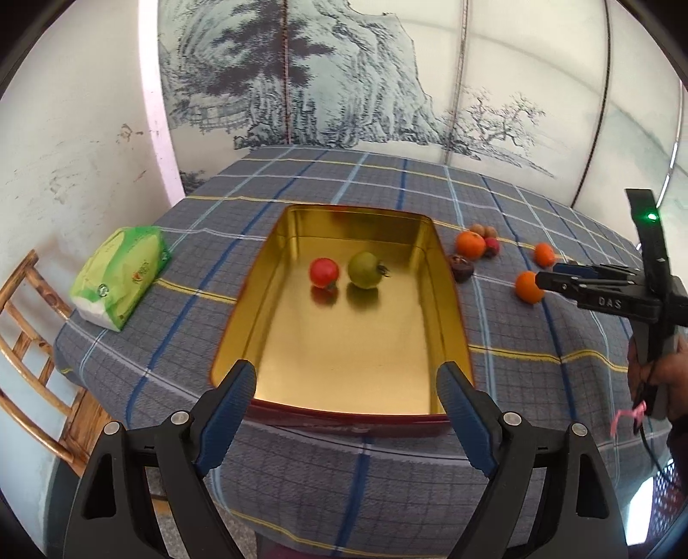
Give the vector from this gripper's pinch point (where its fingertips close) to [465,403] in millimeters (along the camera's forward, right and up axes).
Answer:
(-50, 43, -5)

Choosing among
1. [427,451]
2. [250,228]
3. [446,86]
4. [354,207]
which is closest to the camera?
[427,451]

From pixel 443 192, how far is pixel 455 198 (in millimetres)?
28

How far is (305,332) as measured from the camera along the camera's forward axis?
0.238m

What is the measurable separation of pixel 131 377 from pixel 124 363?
2.1cm

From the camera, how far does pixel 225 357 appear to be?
0.567 feet

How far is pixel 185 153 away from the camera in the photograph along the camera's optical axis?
772 millimetres

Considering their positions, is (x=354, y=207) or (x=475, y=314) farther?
(x=354, y=207)

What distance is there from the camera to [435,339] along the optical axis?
0.236 m

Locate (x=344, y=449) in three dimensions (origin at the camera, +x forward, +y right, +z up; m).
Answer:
(0.166, -0.001, -0.114)

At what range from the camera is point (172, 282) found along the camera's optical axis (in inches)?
10.82

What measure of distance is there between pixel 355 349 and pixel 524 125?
2.684ft

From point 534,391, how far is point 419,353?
12.6cm

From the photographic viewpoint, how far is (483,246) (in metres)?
0.306

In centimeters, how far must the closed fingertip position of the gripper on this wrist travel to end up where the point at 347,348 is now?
10.0

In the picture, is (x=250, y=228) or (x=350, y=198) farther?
(x=350, y=198)

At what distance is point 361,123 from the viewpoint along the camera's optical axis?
66.9cm

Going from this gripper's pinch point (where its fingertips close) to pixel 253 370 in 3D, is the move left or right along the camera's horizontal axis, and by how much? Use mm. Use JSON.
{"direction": "left", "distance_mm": 40}

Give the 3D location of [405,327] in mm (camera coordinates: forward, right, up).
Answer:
(247, 58, -35)

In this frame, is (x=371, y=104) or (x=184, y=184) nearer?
(x=371, y=104)

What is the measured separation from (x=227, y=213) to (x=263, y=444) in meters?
0.353

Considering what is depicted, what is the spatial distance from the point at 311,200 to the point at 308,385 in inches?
12.33

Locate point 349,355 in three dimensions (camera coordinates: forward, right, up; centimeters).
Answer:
(22.4, 0.4, -5.6)

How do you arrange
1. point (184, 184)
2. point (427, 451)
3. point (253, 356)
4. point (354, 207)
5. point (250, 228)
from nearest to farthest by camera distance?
point (427, 451), point (253, 356), point (354, 207), point (250, 228), point (184, 184)

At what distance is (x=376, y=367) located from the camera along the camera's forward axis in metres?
0.216

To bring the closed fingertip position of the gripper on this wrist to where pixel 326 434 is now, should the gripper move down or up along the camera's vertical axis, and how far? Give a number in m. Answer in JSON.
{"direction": "down", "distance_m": 0.071}

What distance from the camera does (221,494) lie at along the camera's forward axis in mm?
133
